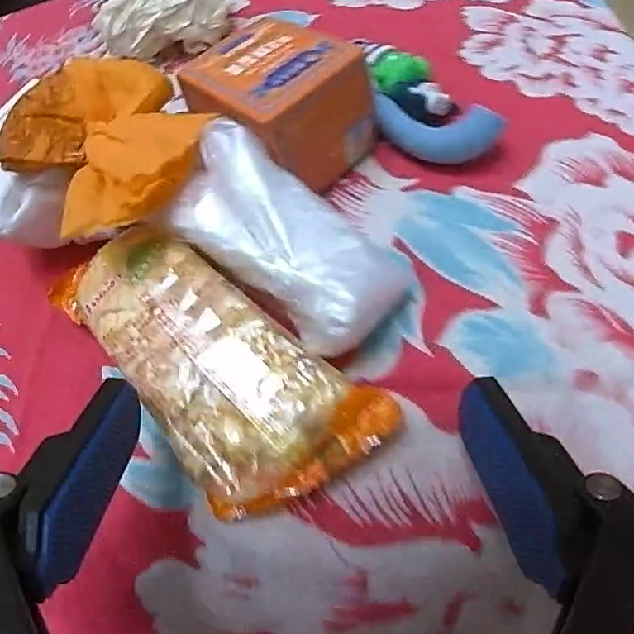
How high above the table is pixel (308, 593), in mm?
0 millimetres
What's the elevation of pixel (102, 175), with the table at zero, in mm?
45 millimetres
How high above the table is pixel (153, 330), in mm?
22 millimetres
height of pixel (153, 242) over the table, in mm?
24 millimetres
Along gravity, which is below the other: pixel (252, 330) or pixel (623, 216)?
Pixel (623, 216)
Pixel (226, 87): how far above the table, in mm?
45 millimetres
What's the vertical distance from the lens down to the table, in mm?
133 millimetres
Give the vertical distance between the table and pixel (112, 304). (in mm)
21 millimetres
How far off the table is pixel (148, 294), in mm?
23 millimetres
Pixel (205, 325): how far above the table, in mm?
22 millimetres
